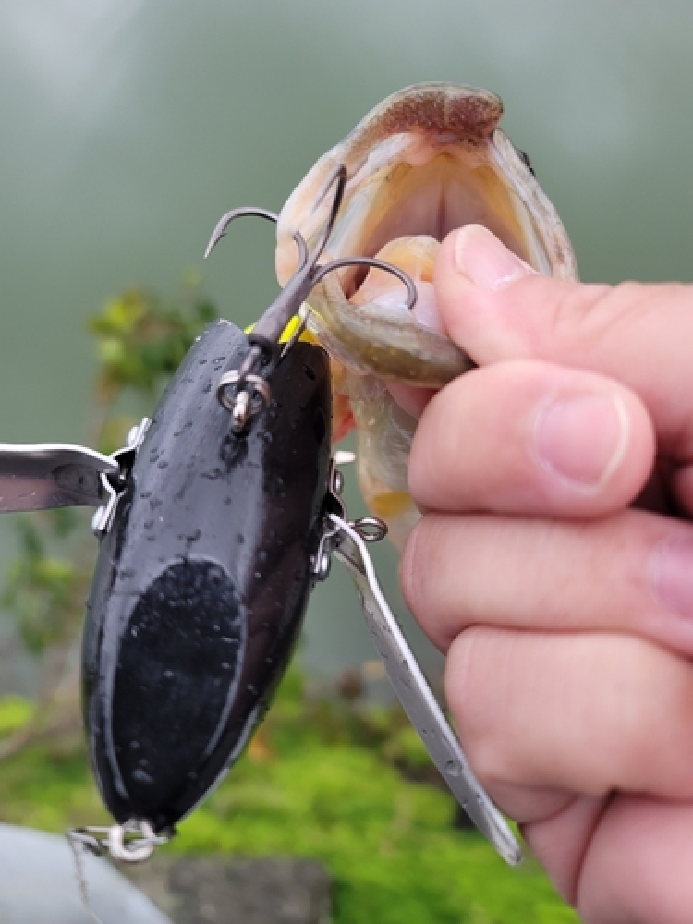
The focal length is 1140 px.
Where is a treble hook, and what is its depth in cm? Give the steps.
Pixel: (287, 300)
Edges: (233, 427), (346, 172)
Size in the image = √((346 − 233)² + (427 − 172)²) = 279 px
True size ≈ 3.5 cm
Distance = focal length × true size / size in the image = 1140 × 3.5 / 279 = 14.3 cm
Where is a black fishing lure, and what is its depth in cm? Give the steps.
Pixel: (202, 581)
Edges: (139, 817), (294, 344)
Size in the image = √((294 − 139)² + (817 − 344)²) = 498 px
True size ≈ 6.1 cm
Distance = focal length × true size / size in the image = 1140 × 6.1 / 498 = 14.0 cm
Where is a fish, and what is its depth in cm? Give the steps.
Pixel: (405, 228)
Edges: (372, 512), (449, 84)
Size in the image = √((449 − 372)² + (512 − 84)²) = 435 px
True size ≈ 7.2 cm
Distance = focal length × true size / size in the image = 1140 × 7.2 / 435 = 18.9 cm
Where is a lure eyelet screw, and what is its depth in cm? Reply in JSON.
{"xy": [243, 396], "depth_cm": 14.0}
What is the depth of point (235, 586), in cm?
13.8
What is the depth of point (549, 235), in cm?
19.1
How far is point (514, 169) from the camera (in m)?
0.192
